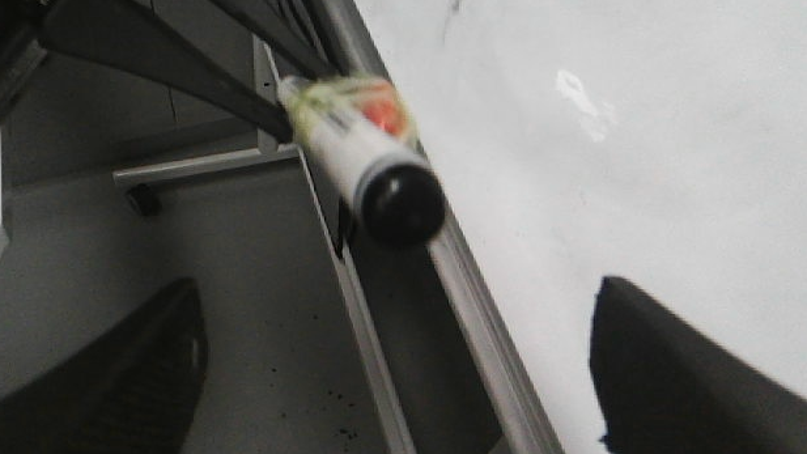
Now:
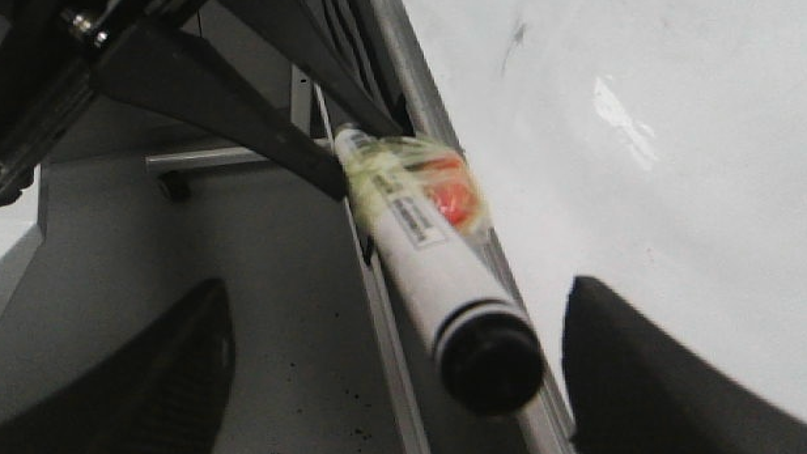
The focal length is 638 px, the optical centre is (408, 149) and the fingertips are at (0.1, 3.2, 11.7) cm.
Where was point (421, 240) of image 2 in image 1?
[347, 132]
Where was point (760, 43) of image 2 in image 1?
out of view
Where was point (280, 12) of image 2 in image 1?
out of view
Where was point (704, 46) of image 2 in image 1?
out of view
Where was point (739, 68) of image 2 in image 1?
[654, 14]
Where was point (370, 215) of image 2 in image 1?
[307, 129]
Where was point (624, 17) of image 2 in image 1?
out of view
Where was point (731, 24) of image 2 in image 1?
out of view
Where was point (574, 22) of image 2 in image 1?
out of view
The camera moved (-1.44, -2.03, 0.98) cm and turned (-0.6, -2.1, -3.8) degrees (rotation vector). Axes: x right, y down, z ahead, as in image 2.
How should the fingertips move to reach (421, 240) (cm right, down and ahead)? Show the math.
Same point in image 1: (347, 132)
Lens distortion: small
Corrected for the turn = (347, 132) rotated by (0.6, 2.1, 3.8) degrees = (372, 122)
Parallax in y = 122 − 240 = -118 px
Pixels from centre = 122 − 149 = -27 px
Depth = (focal length × move down − pixels from centre × move ahead) ÷ parallax = (638 × (-2.03) − (-27) × 0.98) ÷ (-118) = (-1295.14 − (-26.46)) ÷ (-118) = -1268.68 ÷ (-118) = 10.8 cm
Right of the camera = (x − centre x) × depth ÷ focal length = (421 − 408) × 10.8 ÷ 638 = 0.2 cm
Down from the camera = (y − centre y) × depth ÷ focal length = (240 − 149) × 10.8 ÷ 638 = 1.5 cm
Offset = (right, down, depth) − fingertips = (0.2, 1.5, 10.8) − (0.1, 3.2, 11.7) = (0.1, -1.7, -0.9) cm
Between the fingers? no
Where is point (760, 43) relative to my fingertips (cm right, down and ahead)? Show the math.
Same point in image 1: out of view, so can't triangulate
Estimated depth ≈ 26.0 cm
Right of the camera = (x − centre x) × depth ÷ focal length = (760 − 408) × 26.0 ÷ 638 = 14.3 cm
Down from the camera = (y − centre y) × depth ÷ focal length = (43 − 149) × 26.0 ÷ 638 = -4.3 cm
Offset = (right, down, depth) − fingertips = (14.3, -4.3, 26.0) − (0.1, 3.2, 11.7) = (14.2, -7.5, 14.3) cm
Between the fingers? no
